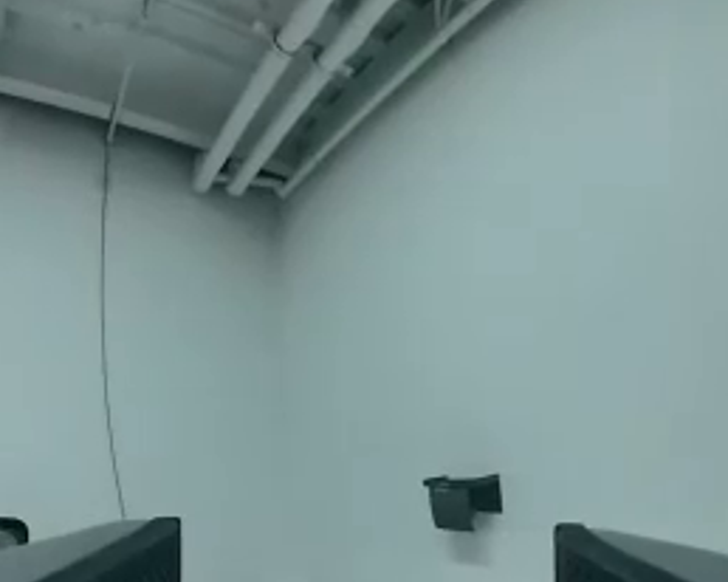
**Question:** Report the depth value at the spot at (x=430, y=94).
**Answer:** Its depth is about 150.0cm.

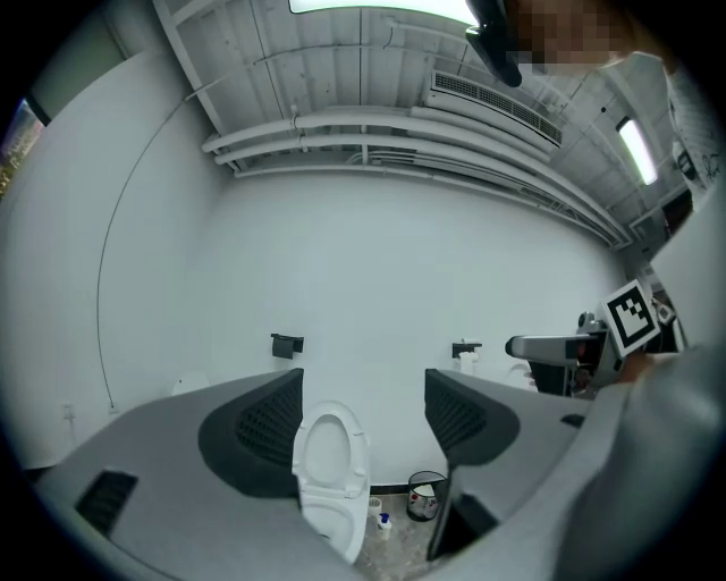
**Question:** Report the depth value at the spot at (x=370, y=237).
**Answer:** Its depth is about 120.7cm.

